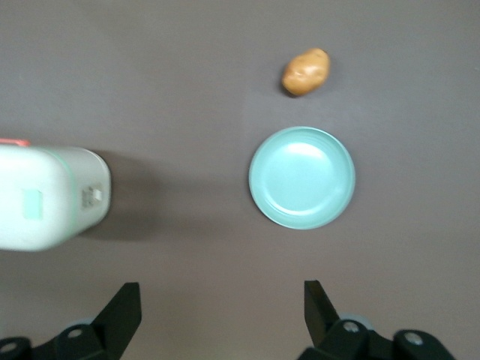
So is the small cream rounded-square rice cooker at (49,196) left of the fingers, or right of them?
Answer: Left.
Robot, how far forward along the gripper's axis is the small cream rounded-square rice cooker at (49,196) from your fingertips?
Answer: 272 mm.
